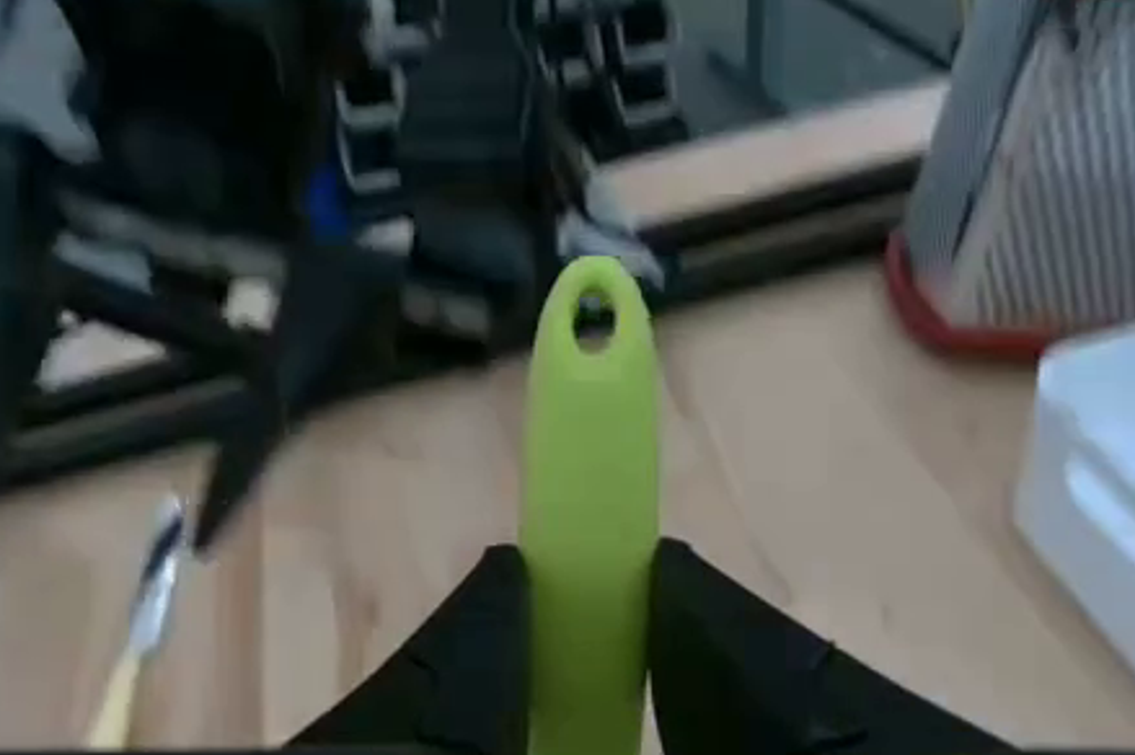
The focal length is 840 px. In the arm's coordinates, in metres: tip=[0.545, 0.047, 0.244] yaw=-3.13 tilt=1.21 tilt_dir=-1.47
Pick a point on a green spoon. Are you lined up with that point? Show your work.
Green spoon: pixel (590, 508)
Spot straight below the gripper: (581, 581)
Gap right in the image ≈ 0.003 m
Gap up in the image ≈ 0.000 m
Image right, in the arm's axes = (cos(yaw), sin(yaw)) = (cos(-3.13), sin(-3.13)) = (-1.000, -0.012)
Image up, in the arm's axes = (-sin(yaw), cos(yaw)) = (0.012, -1.000)
Move = gap right · image right + gap up · image up = 0.003 · (-1.000, -0.012) + 0.000 · (0.012, -1.000) = (-0.003, 0.000) m
Target = tip + move = (0.545, 0.047) + (-0.003, 0.000) = (0.542, 0.047) m
Length of the move = √((-0.003)² + 0.000²) = 0.003 m
Lined up (within 0.02 m)? 0.003 < 0.02, so yes
